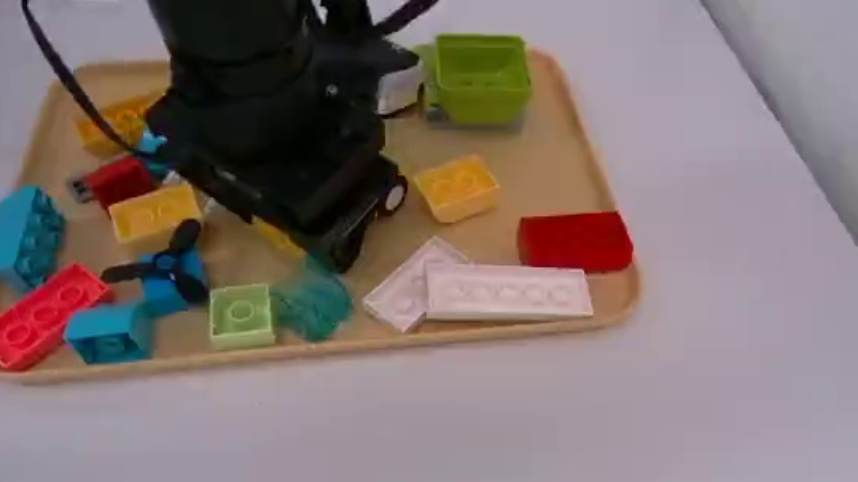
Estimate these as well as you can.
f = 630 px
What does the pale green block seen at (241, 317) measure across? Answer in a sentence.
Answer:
Side to side, the width of the pale green block seen at (241, 317) is about 3.3 cm.
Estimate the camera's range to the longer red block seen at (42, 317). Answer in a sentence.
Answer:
Looking through the camera, the longer red block seen at (42, 317) is about 33.9 cm away.
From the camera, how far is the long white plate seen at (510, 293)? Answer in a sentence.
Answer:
The long white plate seen at (510, 293) appears at a camera distance of 36.0 cm.
